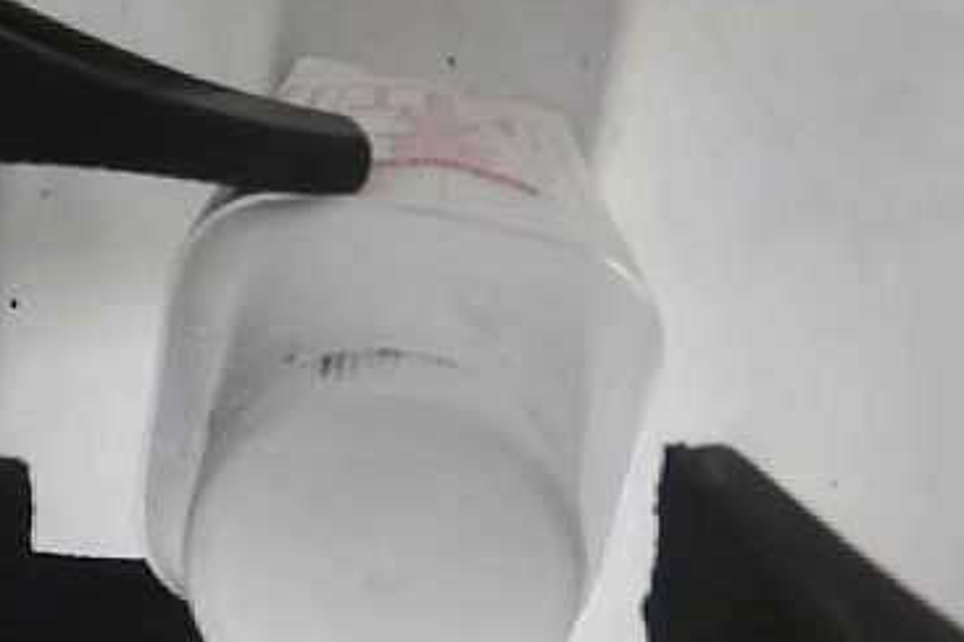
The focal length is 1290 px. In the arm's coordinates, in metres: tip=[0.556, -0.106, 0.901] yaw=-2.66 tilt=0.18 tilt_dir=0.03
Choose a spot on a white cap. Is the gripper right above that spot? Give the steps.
White cap: pixel (385, 548)
Where the gripper would land: (347, 545)
Gap right in the image ≈ 0.004 m
Gap up in the image ≈ 0.000 m
Image right, in the arm's axes = (cos(yaw), sin(yaw)) = (cos(-2.66), sin(-2.66)) = (-0.886, -0.463)
Image up, in the arm's axes = (-sin(yaw), cos(yaw)) = (0.463, -0.886)
Move = gap right × image right + gap up × image up = 0.004 × (-0.886, -0.463) + 0.000 × (0.463, -0.886) = (-0.004, -0.002) m
New position = tip + move = (0.556, -0.106) + (-0.004, -0.002) = (0.552, -0.108) m
Length of the move = √((-0.004)² + (-0.002)²) = 0.004 m
Lined up (within 0.02 m)? 0.004 < 0.02, so yes
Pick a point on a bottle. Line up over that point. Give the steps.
Bottle: pixel (409, 367)
Where the gripper would land: (347, 545)
Gap right in the image ≈ 0.004 m
Gap up in the image ≈ 0.015 m
Image right, in the arm's axes = (cos(yaw), sin(yaw)) = (cos(-2.66), sin(-2.66)) = (-0.886, -0.463)
Image up, in the arm's axes = (-sin(yaw), cos(yaw)) = (0.463, -0.886)
Move = gap right × image right + gap up × image up = 0.004 × (-0.886, -0.463) + 0.015 × (0.463, -0.886) = (0.003, -0.015) m
New position = tip + move = (0.556, -0.106) + (0.003, -0.015) = (0.559, -0.121) m
Length of the move = √(0.003² + (-0.015)²) = 0.015 m
Lined up before moving (within 0.02 m)? 0.015 < 0.02, so yes
